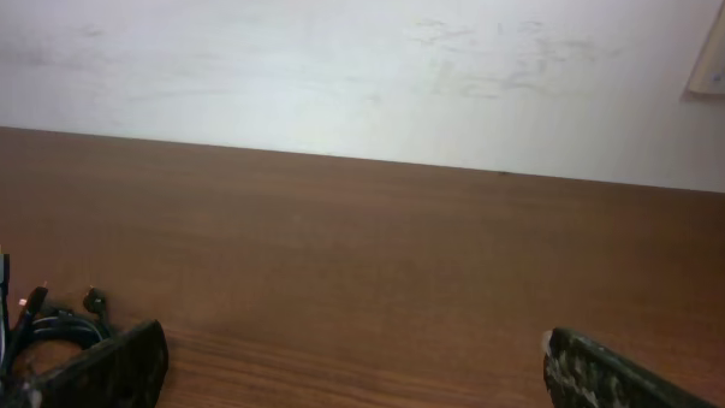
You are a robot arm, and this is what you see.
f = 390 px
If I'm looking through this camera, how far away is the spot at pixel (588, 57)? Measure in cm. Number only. 50.9
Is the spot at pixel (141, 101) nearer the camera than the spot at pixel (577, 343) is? nope
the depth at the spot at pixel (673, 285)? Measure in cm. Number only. 38.3
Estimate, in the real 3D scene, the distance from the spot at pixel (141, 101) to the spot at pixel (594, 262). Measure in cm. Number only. 70.4
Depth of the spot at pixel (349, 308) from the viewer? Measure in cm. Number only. 34.2
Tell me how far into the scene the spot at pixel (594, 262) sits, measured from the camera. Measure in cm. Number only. 40.9
